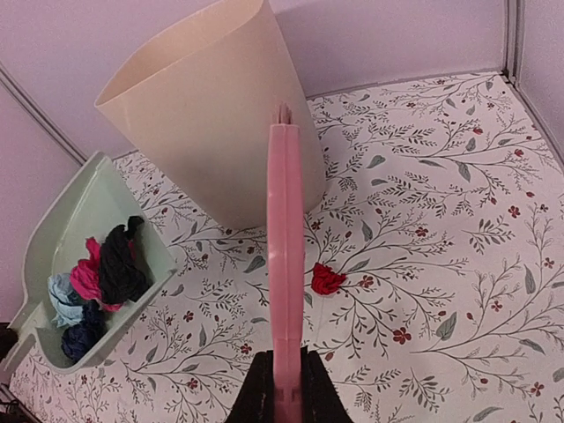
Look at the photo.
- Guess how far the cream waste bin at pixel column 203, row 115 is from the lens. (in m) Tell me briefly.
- 0.257 m or so.
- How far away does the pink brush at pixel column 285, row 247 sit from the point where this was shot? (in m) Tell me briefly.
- That's 0.076 m.
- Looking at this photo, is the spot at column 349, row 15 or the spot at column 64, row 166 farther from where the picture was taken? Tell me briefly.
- I'd go with the spot at column 64, row 166.
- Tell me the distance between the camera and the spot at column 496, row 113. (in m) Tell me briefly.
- Its depth is about 0.384 m.
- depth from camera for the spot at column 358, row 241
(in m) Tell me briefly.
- Looks like 0.360 m.
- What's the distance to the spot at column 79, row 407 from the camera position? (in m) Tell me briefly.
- The depth is 0.349 m.
